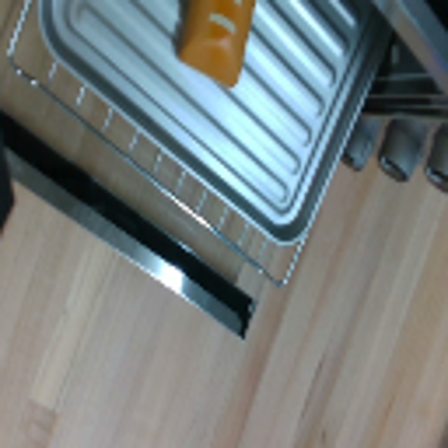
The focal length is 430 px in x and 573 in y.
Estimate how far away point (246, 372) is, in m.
0.508
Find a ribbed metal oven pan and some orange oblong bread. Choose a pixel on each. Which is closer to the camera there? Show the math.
Ribbed metal oven pan: at (264, 131), depth ≈ 38.4 cm
Orange oblong bread: at (215, 36), depth ≈ 33.7 cm
Comparison: 33.7 < 38.4
Closer to the camera: orange oblong bread
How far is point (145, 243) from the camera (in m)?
0.439
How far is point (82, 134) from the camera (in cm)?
42.1
